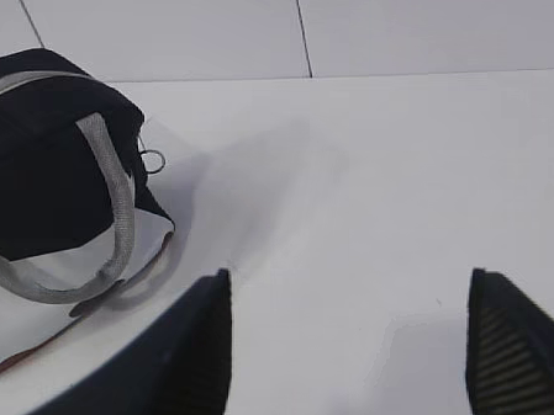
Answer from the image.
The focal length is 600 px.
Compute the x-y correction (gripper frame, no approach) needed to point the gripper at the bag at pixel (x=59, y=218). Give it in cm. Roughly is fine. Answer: 22 centimetres to the left and 15 centimetres down
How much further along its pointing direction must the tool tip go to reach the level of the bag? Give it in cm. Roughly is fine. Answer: roughly 33 centimetres
